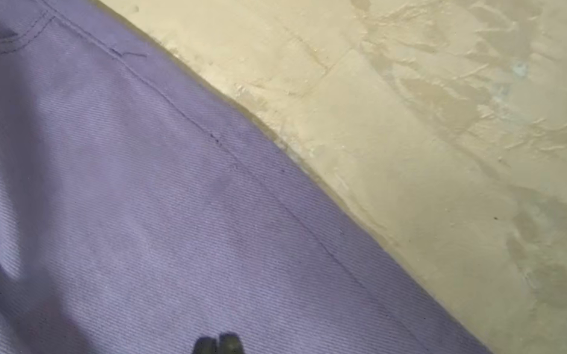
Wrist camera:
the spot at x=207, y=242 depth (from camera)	8.3 inches.
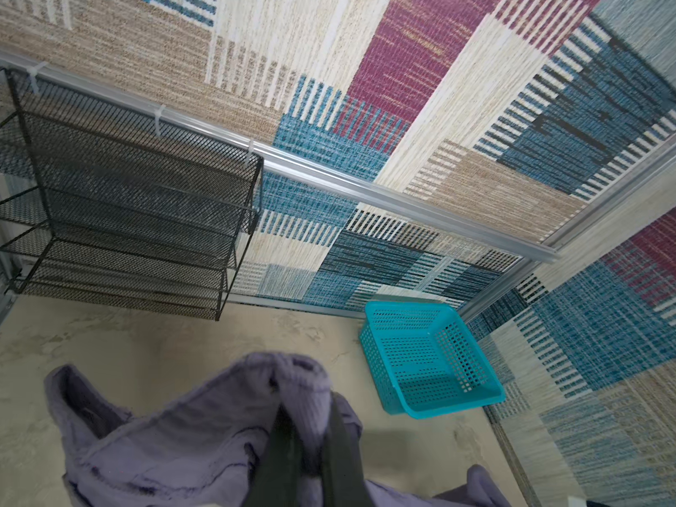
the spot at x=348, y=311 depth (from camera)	33.1 inches.
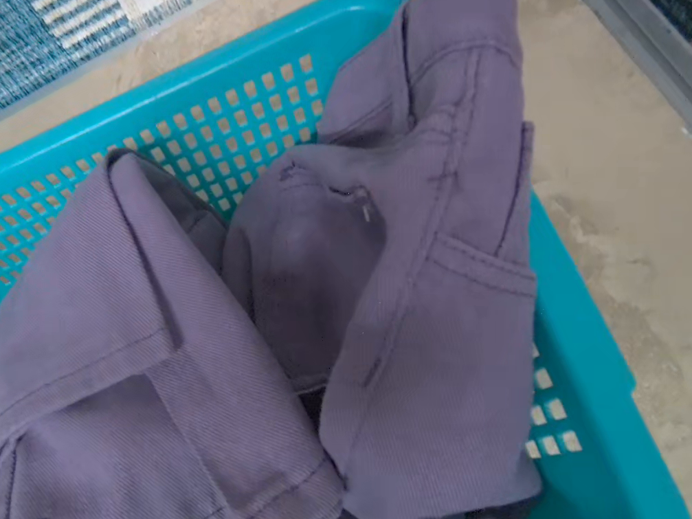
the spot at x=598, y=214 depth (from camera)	12.0 inches.
